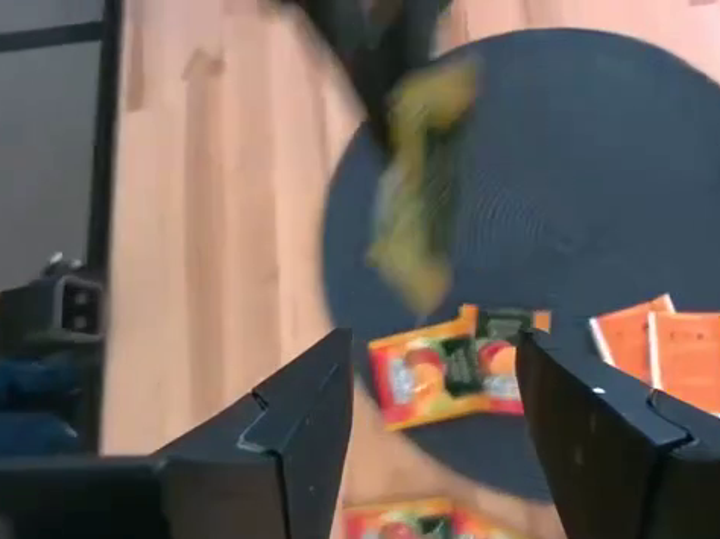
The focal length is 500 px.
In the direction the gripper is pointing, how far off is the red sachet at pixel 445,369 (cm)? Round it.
21
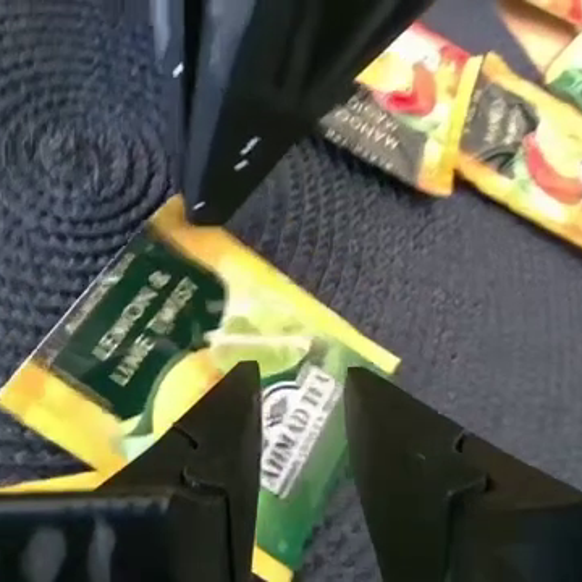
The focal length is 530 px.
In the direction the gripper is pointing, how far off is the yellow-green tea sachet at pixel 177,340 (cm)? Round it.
2
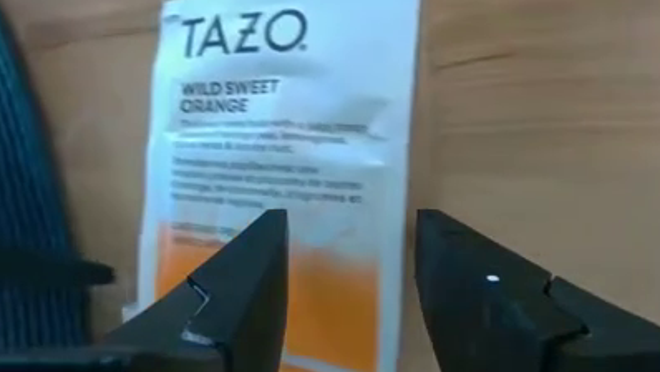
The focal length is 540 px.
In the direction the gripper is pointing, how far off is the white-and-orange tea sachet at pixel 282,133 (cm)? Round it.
2
